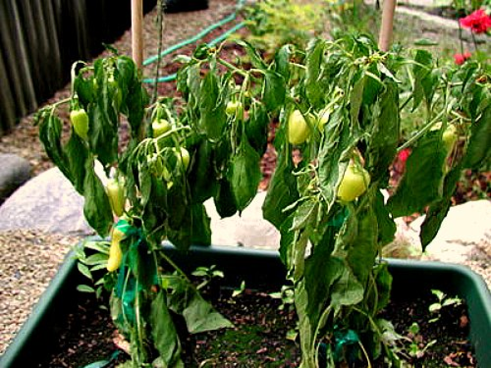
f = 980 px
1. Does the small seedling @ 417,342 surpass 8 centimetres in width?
no
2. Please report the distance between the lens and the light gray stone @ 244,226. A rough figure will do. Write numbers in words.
two hundred three centimetres
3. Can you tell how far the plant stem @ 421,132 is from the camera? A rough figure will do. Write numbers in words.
one hundred thirty centimetres
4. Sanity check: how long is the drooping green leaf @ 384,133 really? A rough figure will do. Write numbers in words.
twelve centimetres
